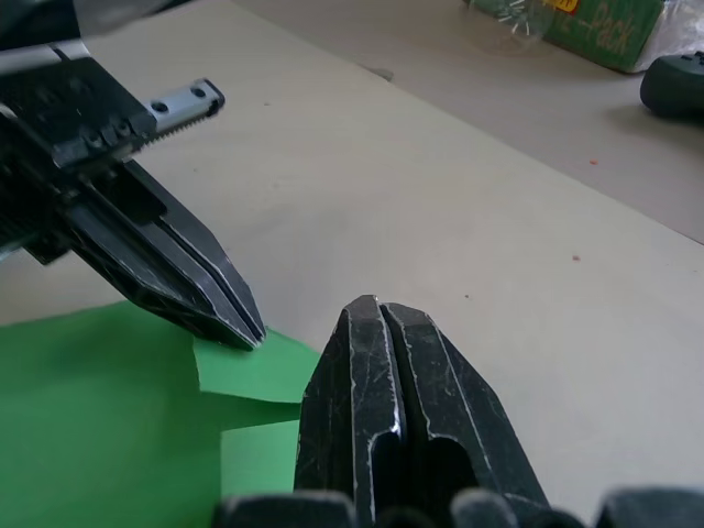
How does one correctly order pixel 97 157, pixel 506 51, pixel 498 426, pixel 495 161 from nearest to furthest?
pixel 498 426 < pixel 97 157 < pixel 495 161 < pixel 506 51

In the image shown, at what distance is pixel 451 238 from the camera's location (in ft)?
0.691

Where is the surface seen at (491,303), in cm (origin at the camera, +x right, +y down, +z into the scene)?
(5.9, 1.8, 18.4)

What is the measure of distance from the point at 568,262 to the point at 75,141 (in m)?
0.201

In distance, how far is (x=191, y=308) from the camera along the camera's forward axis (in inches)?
5.36

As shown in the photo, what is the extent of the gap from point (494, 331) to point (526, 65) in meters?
0.290

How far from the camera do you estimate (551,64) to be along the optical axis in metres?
0.370

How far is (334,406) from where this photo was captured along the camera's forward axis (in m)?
0.064

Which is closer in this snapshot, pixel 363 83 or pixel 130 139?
pixel 130 139

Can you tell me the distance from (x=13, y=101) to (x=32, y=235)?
41 millimetres

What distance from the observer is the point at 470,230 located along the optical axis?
21.6cm

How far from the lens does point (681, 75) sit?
10.61 inches

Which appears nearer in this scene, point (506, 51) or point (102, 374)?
point (102, 374)

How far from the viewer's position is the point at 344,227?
21.2cm

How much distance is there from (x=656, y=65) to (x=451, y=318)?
246mm

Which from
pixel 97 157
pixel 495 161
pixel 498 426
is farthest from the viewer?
pixel 495 161

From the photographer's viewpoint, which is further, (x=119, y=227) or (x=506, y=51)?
(x=506, y=51)

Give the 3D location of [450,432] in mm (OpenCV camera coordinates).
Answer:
(13, 23, 58)

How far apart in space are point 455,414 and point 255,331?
9.9 centimetres

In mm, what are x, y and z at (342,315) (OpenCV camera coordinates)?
(-2, 10, 83)

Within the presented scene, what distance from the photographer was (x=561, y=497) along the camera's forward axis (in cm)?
13.2

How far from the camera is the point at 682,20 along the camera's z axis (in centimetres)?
29.2

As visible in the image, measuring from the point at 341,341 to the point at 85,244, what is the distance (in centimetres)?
9.9
